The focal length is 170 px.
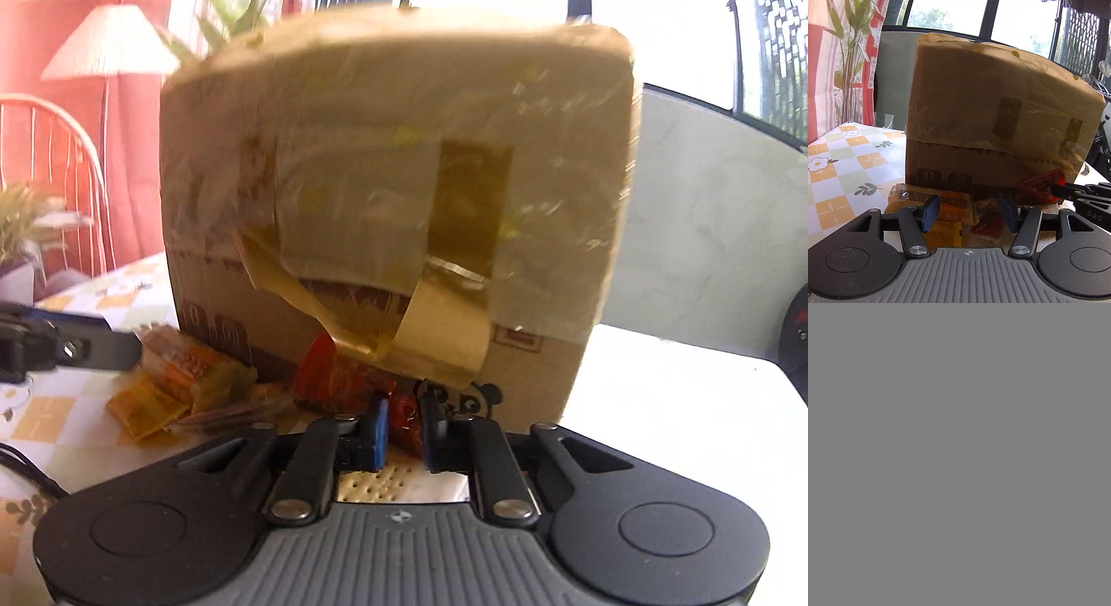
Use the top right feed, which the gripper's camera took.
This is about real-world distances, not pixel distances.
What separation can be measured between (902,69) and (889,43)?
27.4cm

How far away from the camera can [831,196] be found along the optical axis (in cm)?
21.0

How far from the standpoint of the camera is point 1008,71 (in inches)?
7.16

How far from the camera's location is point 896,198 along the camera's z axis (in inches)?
8.28

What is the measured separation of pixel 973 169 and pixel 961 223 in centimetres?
7.5

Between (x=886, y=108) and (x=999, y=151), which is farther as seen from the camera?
(x=886, y=108)

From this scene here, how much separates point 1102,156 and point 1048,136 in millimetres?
1490

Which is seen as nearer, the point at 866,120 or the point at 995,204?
the point at 995,204

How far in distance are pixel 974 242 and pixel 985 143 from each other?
0.422 ft

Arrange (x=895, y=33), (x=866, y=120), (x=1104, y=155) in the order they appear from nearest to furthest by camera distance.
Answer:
(x=866, y=120) → (x=1104, y=155) → (x=895, y=33)

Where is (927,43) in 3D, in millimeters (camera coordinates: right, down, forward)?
(-38, -124, 171)

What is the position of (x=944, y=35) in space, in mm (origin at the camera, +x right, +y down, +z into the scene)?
(-19, -137, 175)

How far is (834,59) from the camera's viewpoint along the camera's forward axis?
37.7 centimetres

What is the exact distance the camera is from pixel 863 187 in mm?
249

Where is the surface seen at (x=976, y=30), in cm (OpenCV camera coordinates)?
(13.7, -110.7, 131.4)

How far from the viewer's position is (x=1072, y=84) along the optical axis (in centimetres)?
18.6

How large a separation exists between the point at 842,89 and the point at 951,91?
0.51m

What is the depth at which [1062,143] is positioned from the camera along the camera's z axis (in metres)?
0.23

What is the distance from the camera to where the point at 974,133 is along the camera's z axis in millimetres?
216

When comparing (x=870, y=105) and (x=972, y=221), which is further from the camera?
(x=870, y=105)

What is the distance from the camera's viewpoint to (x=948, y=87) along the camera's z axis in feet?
0.63

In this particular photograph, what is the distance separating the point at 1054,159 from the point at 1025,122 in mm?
81

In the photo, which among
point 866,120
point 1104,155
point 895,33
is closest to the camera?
point 866,120
